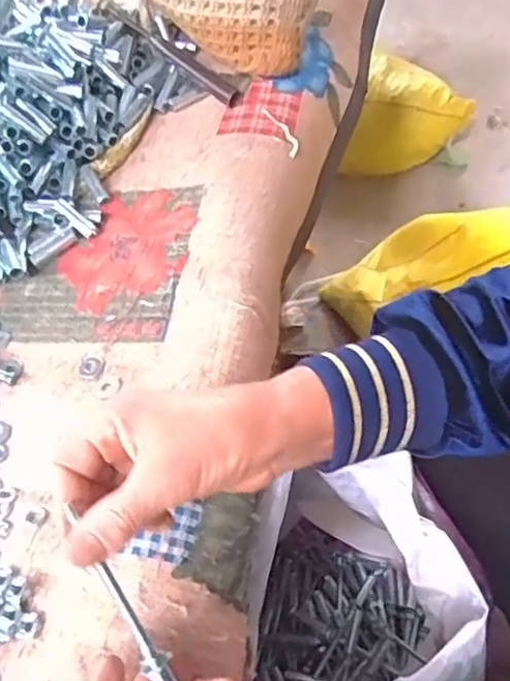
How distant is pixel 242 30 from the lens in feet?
2.005

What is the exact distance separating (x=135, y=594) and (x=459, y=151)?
1.207 metres

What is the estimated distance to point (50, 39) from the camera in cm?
59.0

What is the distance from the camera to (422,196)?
1297mm

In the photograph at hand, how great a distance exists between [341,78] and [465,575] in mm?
510

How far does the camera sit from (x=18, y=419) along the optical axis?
1.452 ft

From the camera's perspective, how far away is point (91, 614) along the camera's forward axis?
0.351 m

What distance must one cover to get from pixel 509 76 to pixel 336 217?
0.678 metres

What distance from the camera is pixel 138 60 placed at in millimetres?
654

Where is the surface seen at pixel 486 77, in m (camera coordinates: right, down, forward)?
(0.564, -0.637, 1.627)

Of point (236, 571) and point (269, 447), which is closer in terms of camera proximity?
point (269, 447)

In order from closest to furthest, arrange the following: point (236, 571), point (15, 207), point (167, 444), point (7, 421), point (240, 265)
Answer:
point (167, 444)
point (236, 571)
point (7, 421)
point (240, 265)
point (15, 207)

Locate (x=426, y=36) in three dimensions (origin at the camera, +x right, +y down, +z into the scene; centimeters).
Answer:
(40.8, -71.9, 159.4)

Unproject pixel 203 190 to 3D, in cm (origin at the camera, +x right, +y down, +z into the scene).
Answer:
(-4.5, -12.5, 54.8)

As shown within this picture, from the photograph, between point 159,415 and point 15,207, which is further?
point 15,207

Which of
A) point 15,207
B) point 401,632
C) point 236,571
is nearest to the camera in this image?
point 236,571

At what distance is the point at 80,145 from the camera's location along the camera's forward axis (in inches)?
22.71

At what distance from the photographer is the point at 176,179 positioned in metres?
0.567

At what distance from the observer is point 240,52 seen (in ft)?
2.050

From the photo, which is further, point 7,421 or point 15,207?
point 15,207

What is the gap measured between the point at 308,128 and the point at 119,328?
28.1 centimetres

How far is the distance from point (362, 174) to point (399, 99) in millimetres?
155

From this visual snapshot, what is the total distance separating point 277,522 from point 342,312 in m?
0.643
